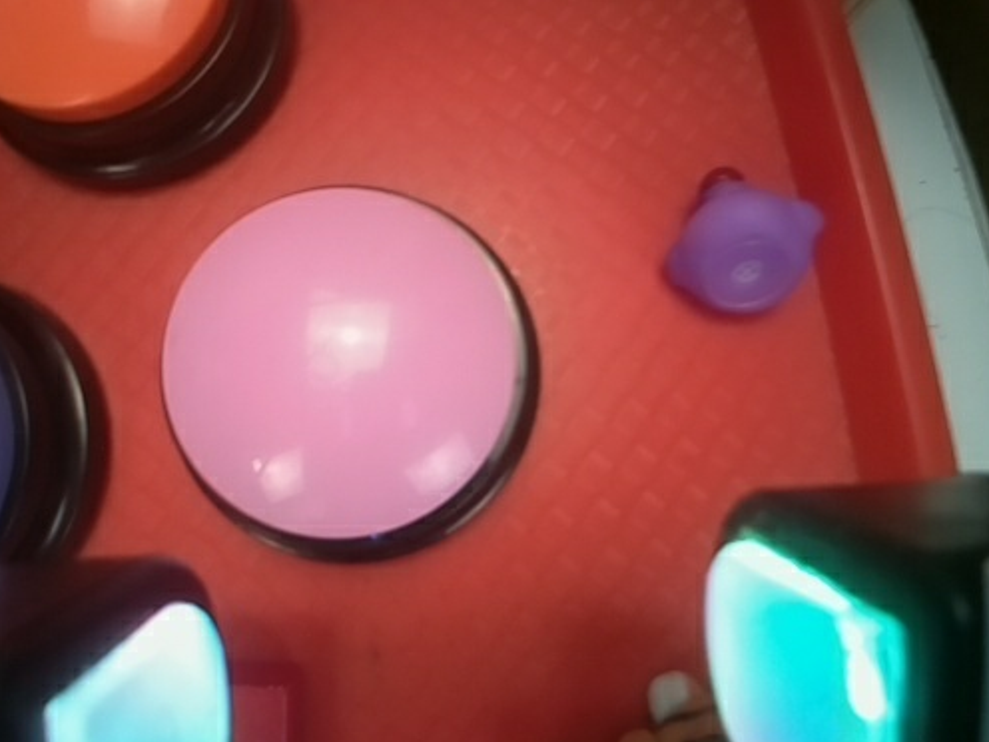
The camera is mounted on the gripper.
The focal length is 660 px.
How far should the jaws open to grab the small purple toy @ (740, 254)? About 1.2 inches across.
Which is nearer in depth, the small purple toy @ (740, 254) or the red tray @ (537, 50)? It's the small purple toy.
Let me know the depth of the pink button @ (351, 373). About 5.2 inches from the camera.
